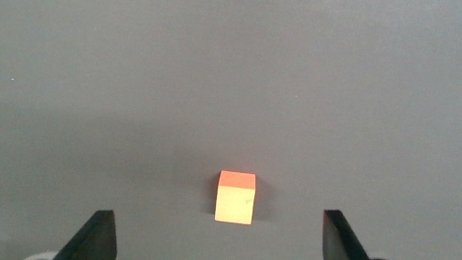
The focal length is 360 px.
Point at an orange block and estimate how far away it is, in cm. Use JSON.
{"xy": [236, 191], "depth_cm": 57.3}
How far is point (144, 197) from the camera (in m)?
0.647
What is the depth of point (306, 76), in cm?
59.3
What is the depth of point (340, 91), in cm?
59.5
